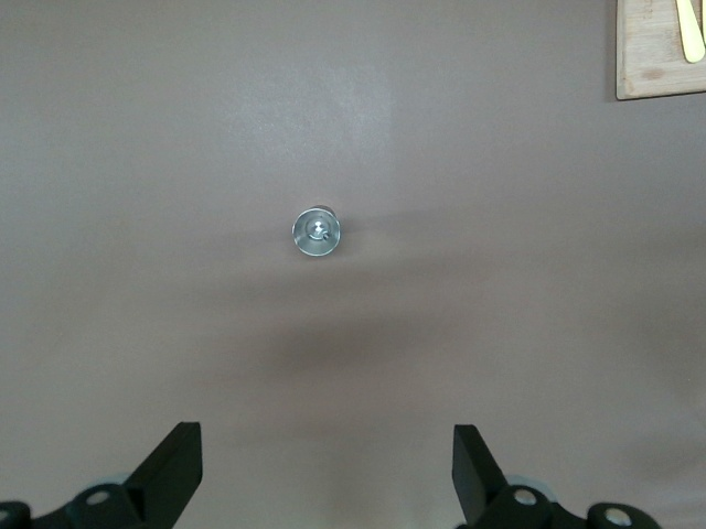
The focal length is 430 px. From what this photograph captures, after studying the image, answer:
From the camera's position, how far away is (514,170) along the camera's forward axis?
0.535 m

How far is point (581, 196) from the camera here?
546 mm

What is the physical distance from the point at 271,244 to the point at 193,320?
0.477 feet

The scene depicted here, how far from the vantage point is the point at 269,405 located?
0.587m

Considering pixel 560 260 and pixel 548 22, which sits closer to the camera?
pixel 548 22

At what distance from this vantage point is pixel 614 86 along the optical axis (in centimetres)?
51.9

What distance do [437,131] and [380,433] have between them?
41.5 cm

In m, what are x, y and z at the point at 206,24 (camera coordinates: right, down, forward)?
(-0.171, -0.280, 0.484)

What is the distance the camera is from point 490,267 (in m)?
0.561

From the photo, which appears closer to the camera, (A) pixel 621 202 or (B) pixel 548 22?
(B) pixel 548 22

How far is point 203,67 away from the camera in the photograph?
49.3 centimetres

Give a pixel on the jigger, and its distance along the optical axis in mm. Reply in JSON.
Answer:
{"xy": [318, 234], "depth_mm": 431}

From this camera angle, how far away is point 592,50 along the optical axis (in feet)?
1.671

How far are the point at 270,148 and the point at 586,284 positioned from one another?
0.449 metres

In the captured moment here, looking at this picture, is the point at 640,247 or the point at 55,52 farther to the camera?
the point at 640,247

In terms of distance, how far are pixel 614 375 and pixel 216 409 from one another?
0.561 m

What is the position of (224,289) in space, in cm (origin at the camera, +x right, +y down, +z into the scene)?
(-17.0, 2.6, 55.0)

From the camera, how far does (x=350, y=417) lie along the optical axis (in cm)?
59.7
